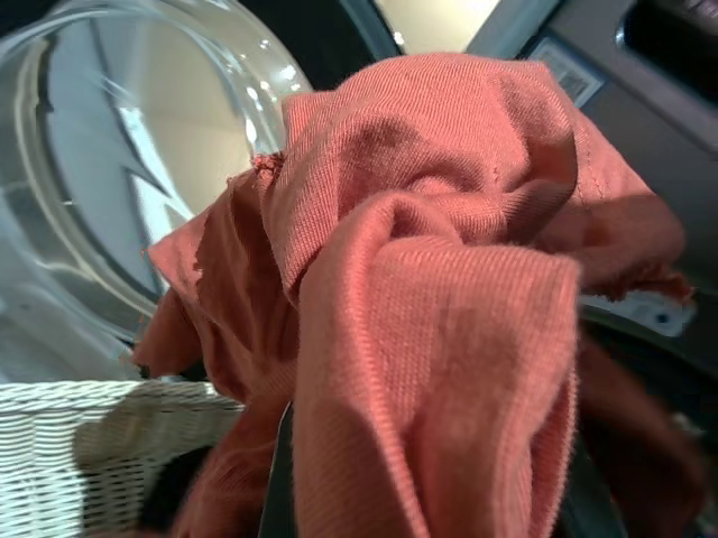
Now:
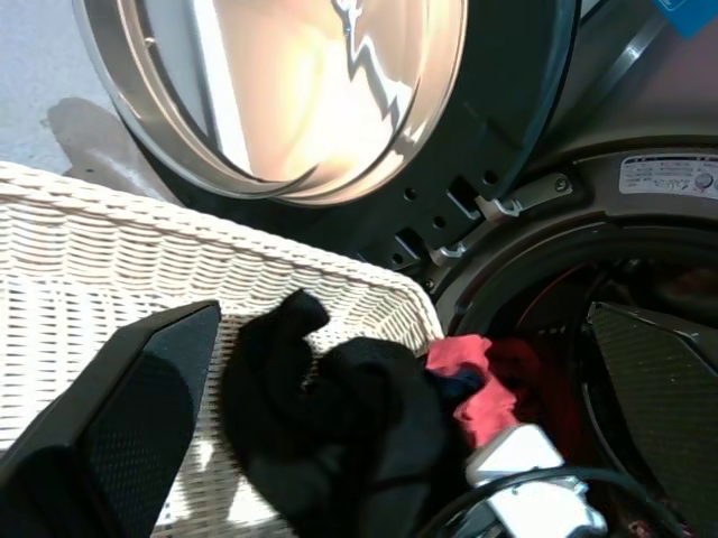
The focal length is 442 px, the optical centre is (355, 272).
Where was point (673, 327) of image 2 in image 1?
on the gripper
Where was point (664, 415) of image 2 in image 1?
on the gripper
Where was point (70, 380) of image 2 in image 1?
out of view
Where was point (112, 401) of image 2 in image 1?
on the gripper
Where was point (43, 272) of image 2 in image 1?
out of view
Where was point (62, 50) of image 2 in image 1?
out of view
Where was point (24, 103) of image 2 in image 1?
out of view
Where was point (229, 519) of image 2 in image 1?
out of view
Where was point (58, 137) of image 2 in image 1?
out of view
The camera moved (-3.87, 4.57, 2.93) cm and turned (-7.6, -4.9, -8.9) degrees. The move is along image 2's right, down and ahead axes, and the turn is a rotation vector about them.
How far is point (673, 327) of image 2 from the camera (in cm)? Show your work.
Match in image 1: it moves with the camera, so can't triangulate
Estimated depth ≈ 8.0 cm
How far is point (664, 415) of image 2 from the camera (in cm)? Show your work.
Match in image 1: it moves with the camera, so can't triangulate
Estimated depth ≈ 8.0 cm
